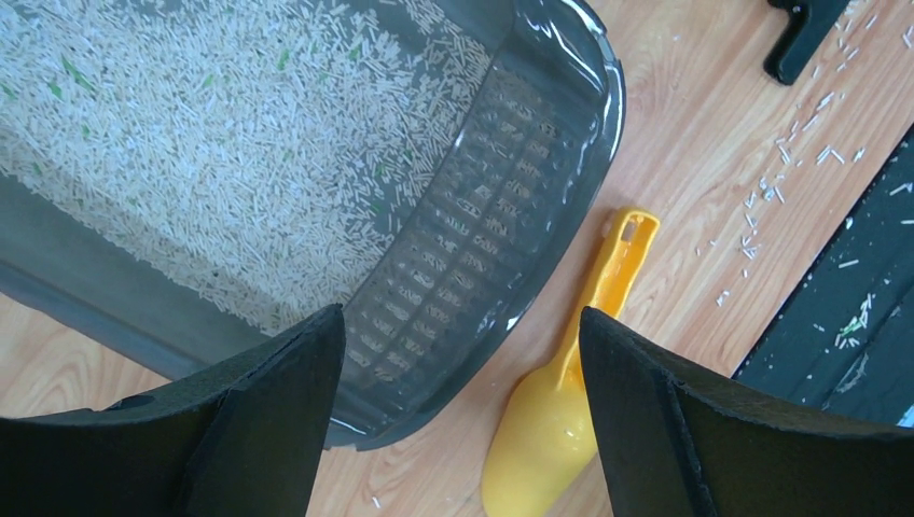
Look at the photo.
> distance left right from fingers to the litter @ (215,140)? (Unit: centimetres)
14.4cm left
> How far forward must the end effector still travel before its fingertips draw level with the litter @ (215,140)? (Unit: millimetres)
142mm
